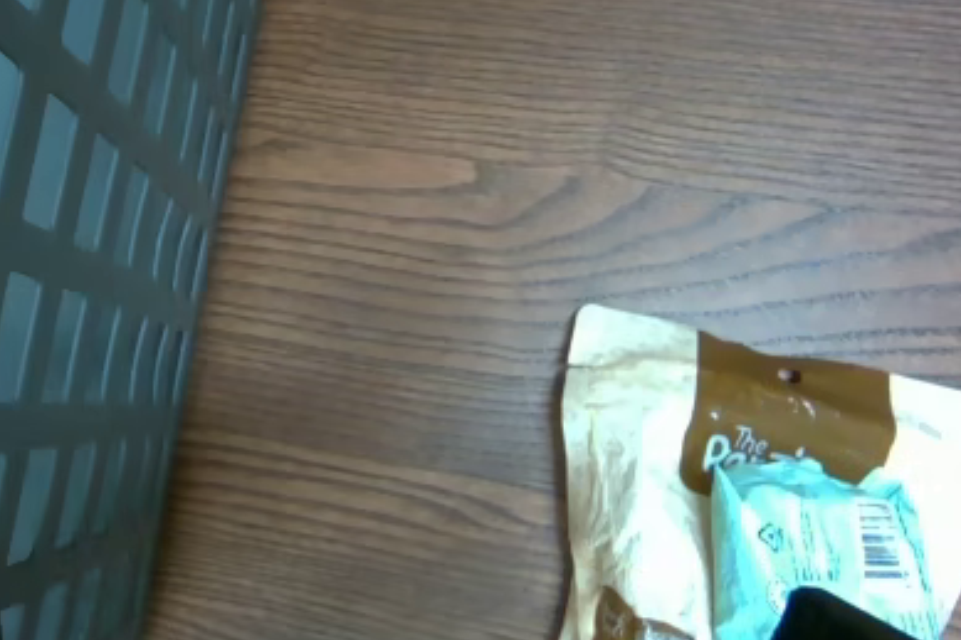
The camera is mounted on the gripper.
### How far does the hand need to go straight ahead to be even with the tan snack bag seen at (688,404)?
About 0.165 metres, forward only.

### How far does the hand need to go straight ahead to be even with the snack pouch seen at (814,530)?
About 0.125 metres, forward only.

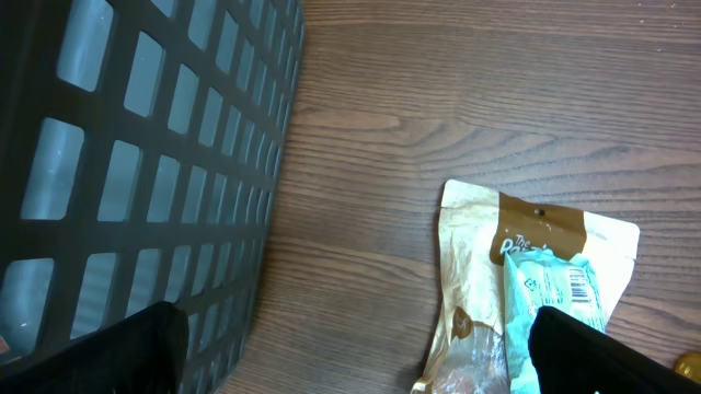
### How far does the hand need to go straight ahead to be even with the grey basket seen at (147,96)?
About 0.052 metres, forward only.

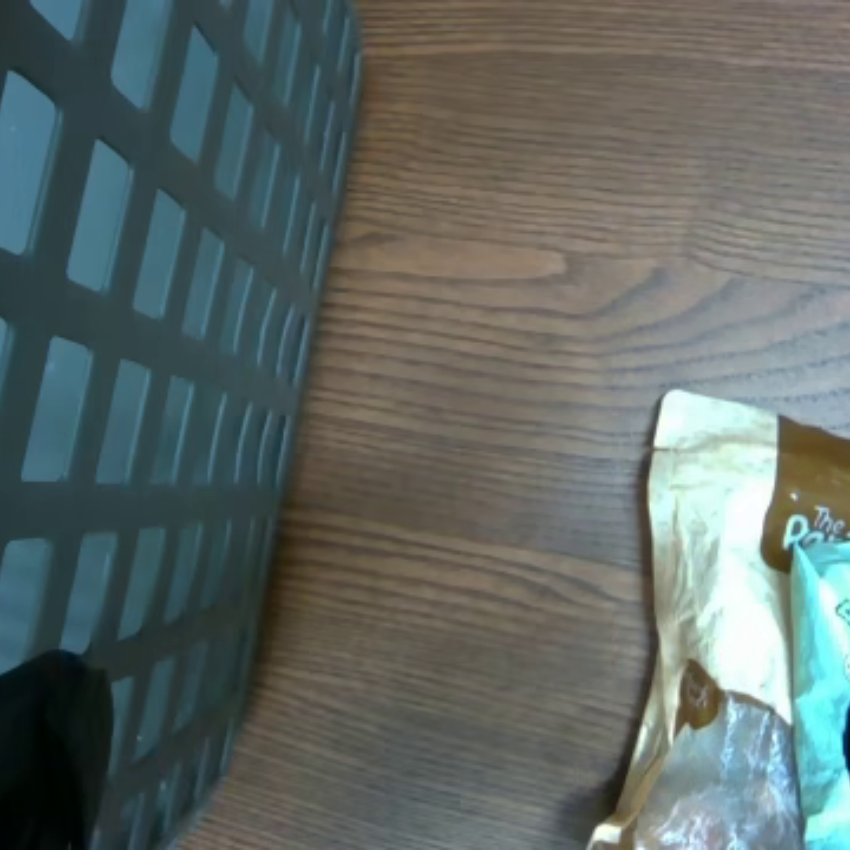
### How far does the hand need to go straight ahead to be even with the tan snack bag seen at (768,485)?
About 0.165 metres, forward only.

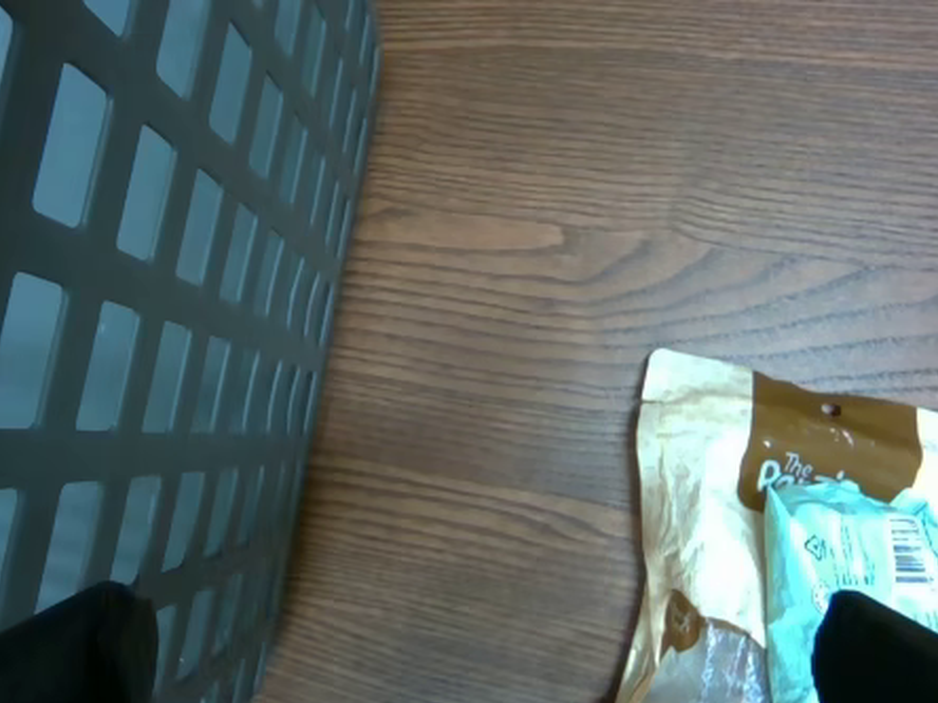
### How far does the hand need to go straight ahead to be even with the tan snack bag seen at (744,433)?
About 0.165 metres, forward only.

